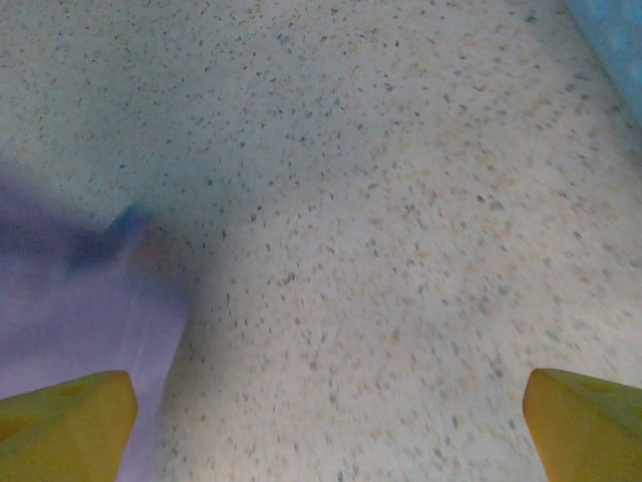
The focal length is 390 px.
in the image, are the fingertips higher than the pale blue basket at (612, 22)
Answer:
no
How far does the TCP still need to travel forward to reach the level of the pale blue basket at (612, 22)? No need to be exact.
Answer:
approximately 10 cm
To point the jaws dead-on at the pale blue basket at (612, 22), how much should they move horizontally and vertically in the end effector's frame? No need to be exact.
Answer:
right by 10 cm and up by 8 cm
